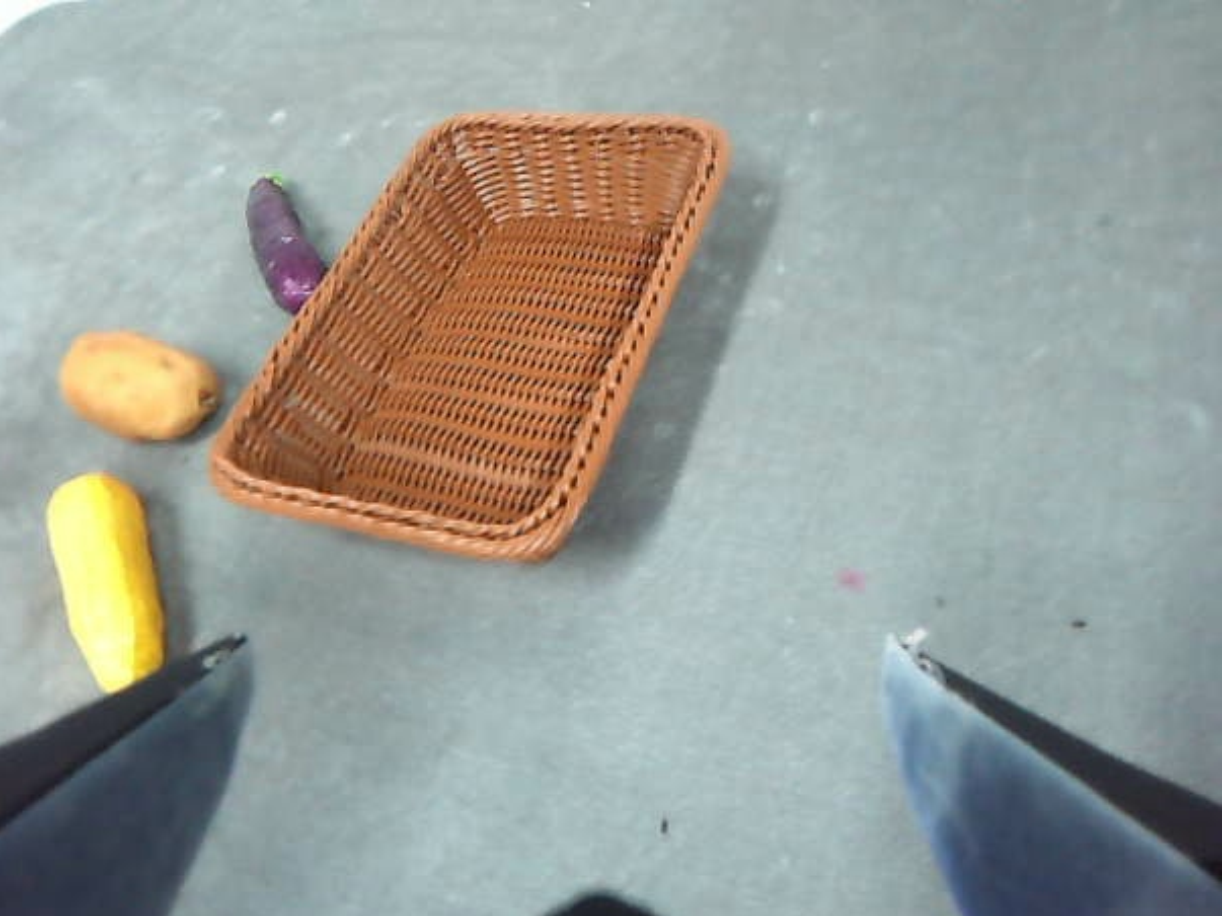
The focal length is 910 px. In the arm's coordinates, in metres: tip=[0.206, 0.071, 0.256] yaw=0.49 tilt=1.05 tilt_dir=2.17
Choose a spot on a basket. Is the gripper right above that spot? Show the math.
Basket: at (479, 327)
Where the gripper would land: below the picture
Gap right in the picture: about -0.104 m
Gap up in the picture: about 0.332 m
Picture right, in the arm's axes = (cos(yaw), sin(yaw)) = (cos(0.49), sin(0.49)) = (0.882, 0.471)
Picture up, in the arm's axes = (-sin(yaw), cos(yaw)) = (-0.471, 0.882)
Move = gap right * picture right + gap up * picture up = -0.104 * (0.882, 0.471) + 0.332 * (-0.471, 0.882) = (-0.248, 0.244) m
Goal = tip + move = (0.206, 0.071) + (-0.248, 0.244) = (-0.042, 0.315) m
Length of the move = sqrt((-0.248)^2 + 0.244^2) = 0.348 m
Lined up (within 0.02 m)? 0.348 >= 0.02, so no
